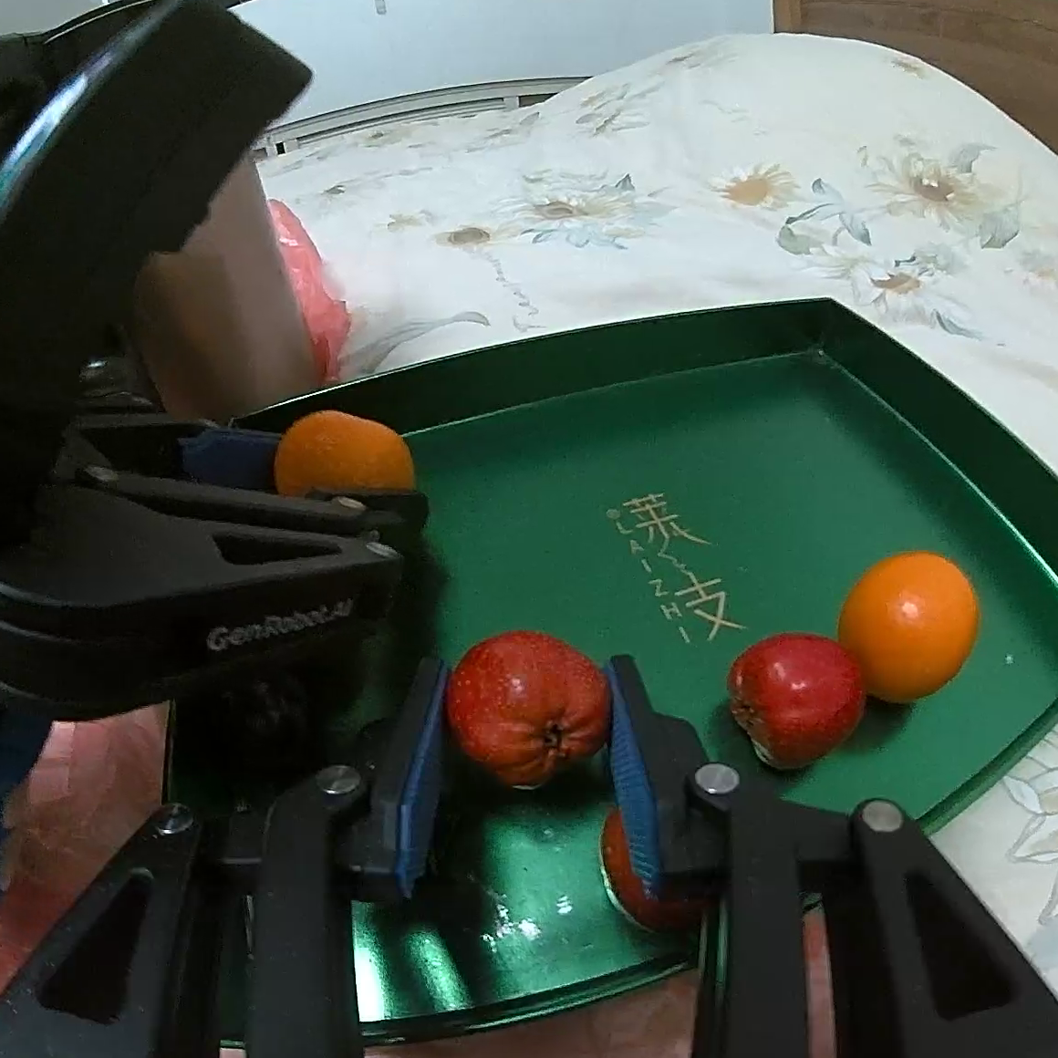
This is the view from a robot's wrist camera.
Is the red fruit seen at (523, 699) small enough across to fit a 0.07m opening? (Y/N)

Y

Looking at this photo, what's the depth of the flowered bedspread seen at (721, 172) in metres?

Depth: 0.464m.

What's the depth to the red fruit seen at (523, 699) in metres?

Roughly 0.099m.

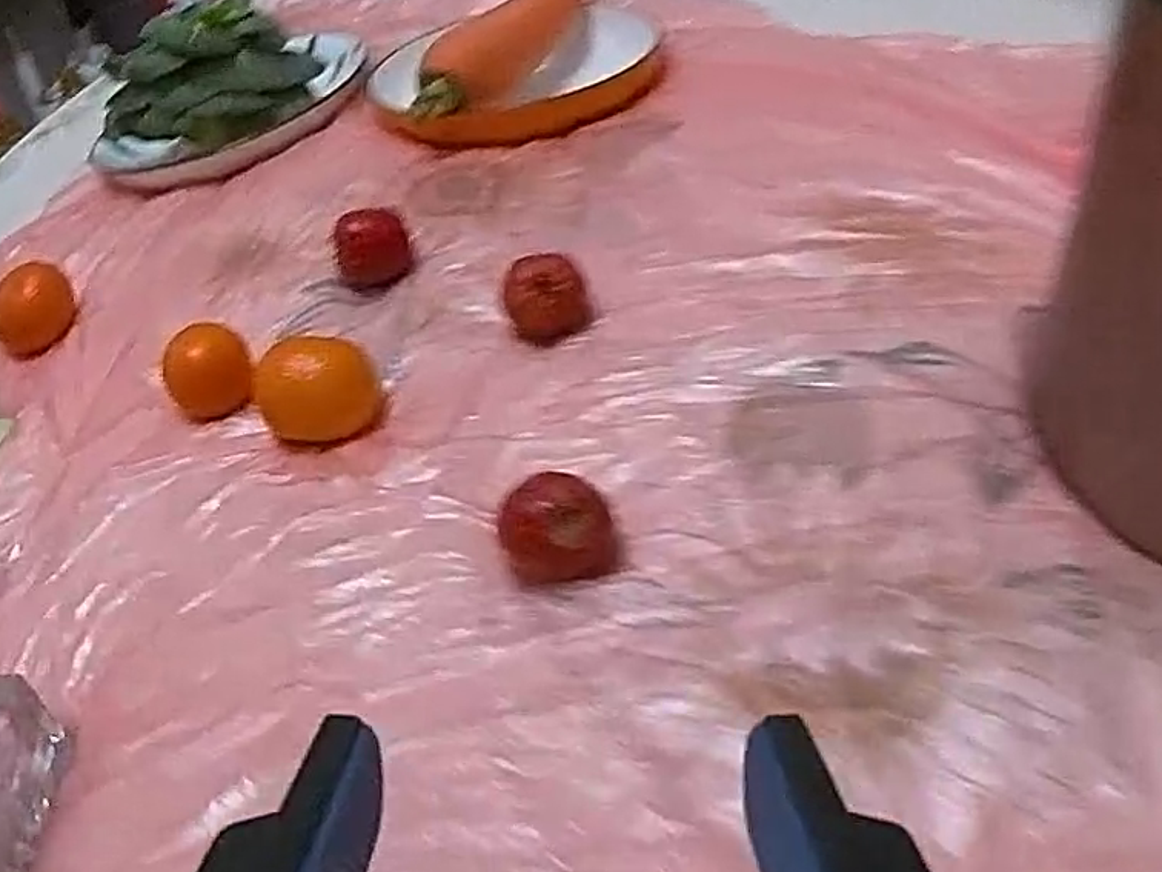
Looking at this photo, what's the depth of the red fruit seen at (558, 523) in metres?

Depth: 0.251m.

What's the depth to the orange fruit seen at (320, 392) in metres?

Roughly 0.318m.

